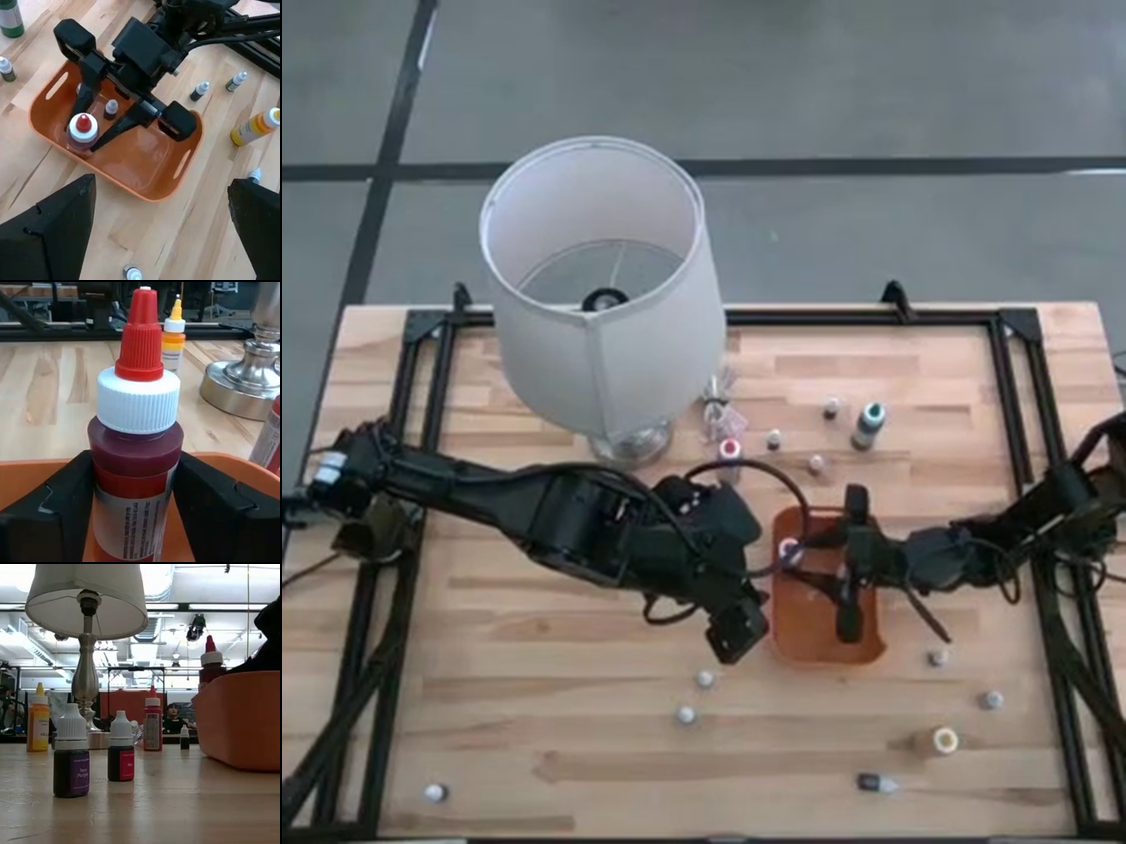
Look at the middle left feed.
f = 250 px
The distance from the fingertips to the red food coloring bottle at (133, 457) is 3 cm.
